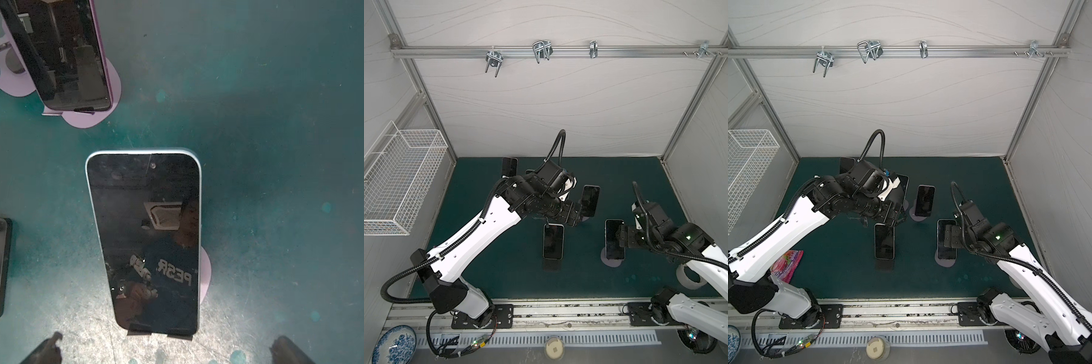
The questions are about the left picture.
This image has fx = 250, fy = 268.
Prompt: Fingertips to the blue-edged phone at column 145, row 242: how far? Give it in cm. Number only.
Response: 8.1

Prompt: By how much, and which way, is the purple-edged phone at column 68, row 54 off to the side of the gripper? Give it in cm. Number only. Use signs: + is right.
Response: -7.9

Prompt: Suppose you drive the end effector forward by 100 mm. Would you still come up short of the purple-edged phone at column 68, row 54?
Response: yes

